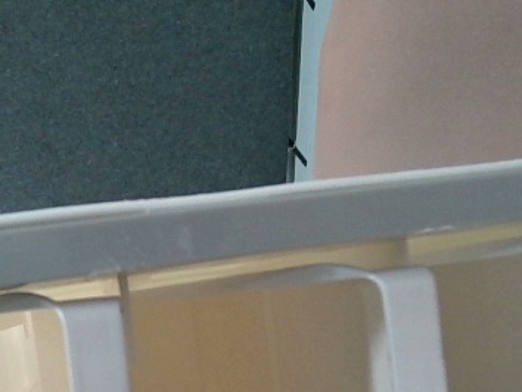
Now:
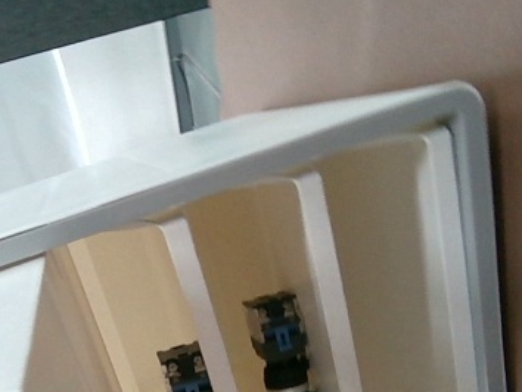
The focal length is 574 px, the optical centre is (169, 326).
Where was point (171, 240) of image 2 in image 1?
[391, 316]
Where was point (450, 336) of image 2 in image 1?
out of view
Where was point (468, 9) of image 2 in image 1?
out of view
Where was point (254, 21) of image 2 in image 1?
[380, 149]
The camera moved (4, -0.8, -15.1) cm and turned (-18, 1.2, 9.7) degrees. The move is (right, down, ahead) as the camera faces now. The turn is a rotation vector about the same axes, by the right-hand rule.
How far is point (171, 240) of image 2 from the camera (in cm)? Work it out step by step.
Same point in image 1: (391, 316)
Lens distortion: small
With the camera's turn undone = (391, 316) rotated by (18, -1.2, -9.7) degrees = (371, 90)
Disparity in x = 371 - 171 = 200 px
Pixels from centre = 371 - 169 = 202 px
Depth = (focal length * move right - pixels from centre * move ahead) / disparity = (574 * 4 - 202 * (-15.1)) / 200 = (2296 - (-3050.2)) / 200 = 5346.2 / 200 = 26.7 cm
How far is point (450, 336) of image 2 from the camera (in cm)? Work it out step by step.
Same point in image 1: out of view, so can't triangulate
Depth ≈ 31.3 cm
